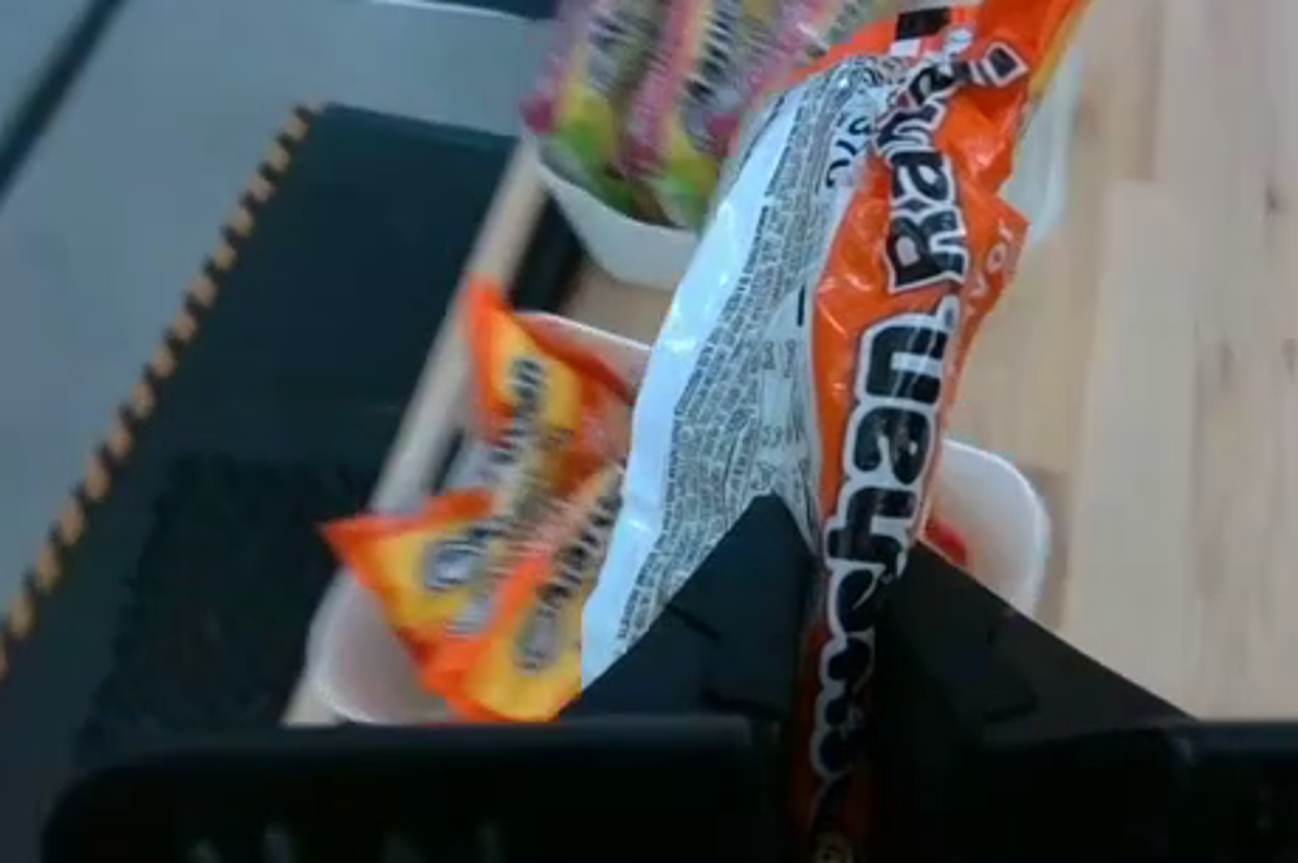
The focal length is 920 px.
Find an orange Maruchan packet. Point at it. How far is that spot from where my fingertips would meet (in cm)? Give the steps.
Where the fingertips would meet: pixel (810, 541), depth ~ 11.0 cm
Orange Maruchan packet: pixel (430, 559), depth ~ 27.0 cm
Forward = object depth - fingertip depth = 27.0 - 11.0 = 16.0 cm
Right of the fingertips ~ -9.8 cm
Down from the fingertips ~ 3.4 cm
Distance = sqrt(forward**2 + right**2 + down**2) = sqrt(16.0**2 + (-9.8)**2 + 3.4**2) = 19.1 cm
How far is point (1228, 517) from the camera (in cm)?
34.9
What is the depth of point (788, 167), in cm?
11.9
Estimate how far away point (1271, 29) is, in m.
0.445
